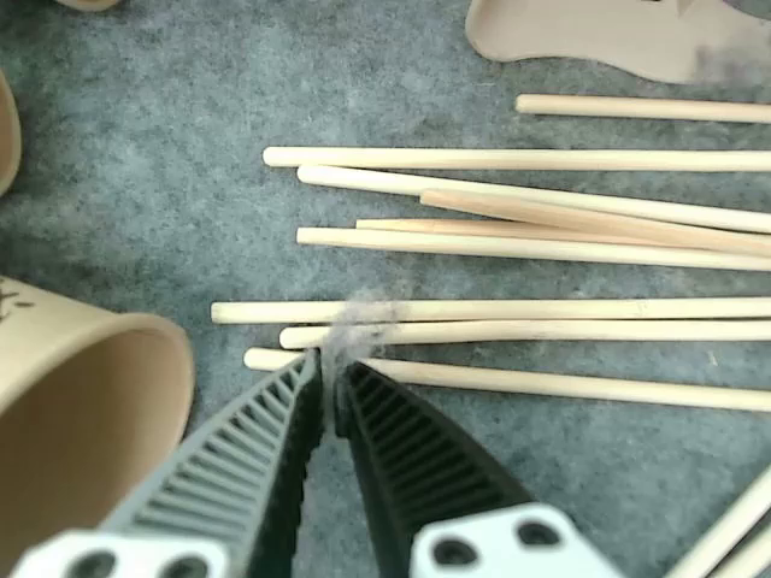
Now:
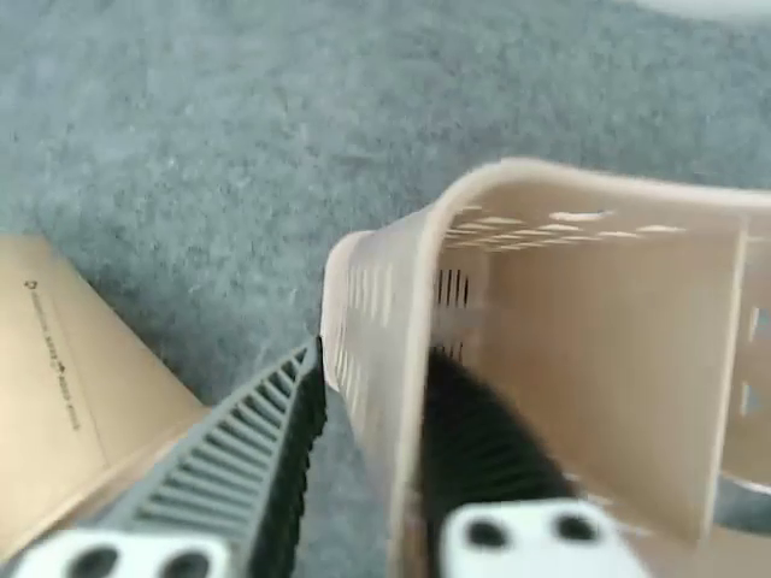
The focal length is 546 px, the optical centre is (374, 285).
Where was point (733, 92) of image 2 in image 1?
out of view
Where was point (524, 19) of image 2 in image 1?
out of view
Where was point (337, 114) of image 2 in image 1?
out of view
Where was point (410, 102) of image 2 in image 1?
out of view
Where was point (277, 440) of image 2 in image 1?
on the gripper
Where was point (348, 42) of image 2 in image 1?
out of view
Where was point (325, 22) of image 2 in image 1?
out of view
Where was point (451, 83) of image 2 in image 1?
out of view
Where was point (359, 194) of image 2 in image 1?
out of view
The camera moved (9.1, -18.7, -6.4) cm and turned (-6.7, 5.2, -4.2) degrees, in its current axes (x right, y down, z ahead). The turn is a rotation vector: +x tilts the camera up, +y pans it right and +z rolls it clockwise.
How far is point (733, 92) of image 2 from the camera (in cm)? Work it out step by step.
In image 1: out of view, so can't triangulate
Depth ≈ 30.8 cm
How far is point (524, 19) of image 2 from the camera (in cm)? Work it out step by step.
In image 1: out of view, so can't triangulate
Depth ≈ 29.2 cm
